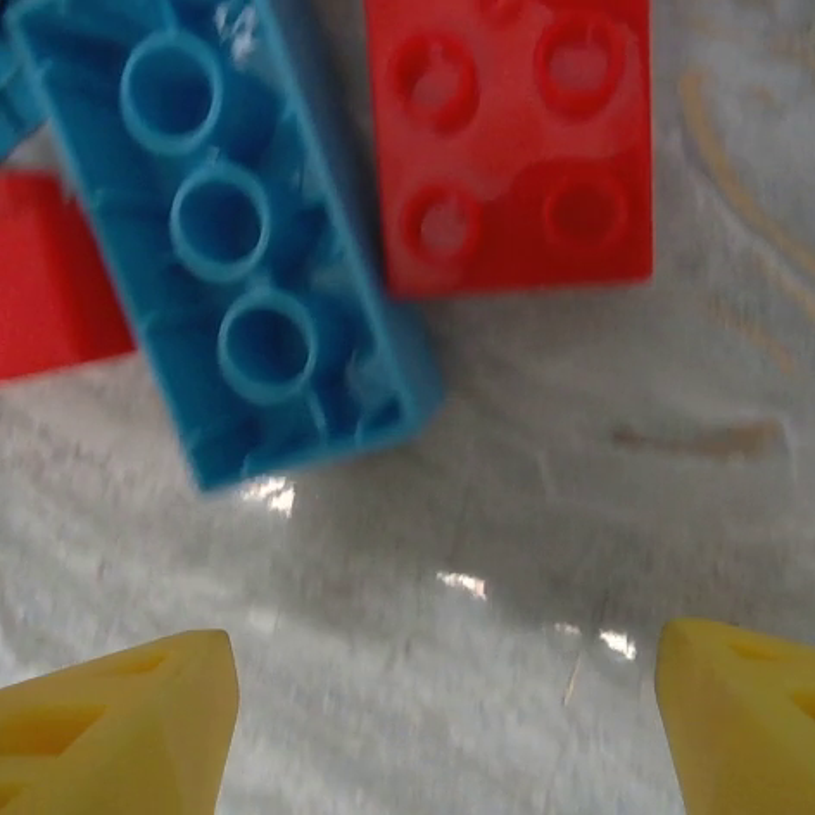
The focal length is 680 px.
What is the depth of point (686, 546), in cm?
10.1
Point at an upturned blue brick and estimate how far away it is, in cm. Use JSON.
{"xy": [228, 246], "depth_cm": 8.5}
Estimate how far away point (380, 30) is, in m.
0.077
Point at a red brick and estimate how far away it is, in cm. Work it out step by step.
Pixel: (505, 133)
Opposite edges: (375, 142), (652, 138)
Size in pixels = sqrt((652 - 375)^2 + (142 - 138)^2) = 277 px
Real size ≈ 3.2 cm
Depth = focal length * real size / size in pixels = 680 * 3.2 / 277 = 7.9 cm
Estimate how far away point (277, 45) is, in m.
0.074
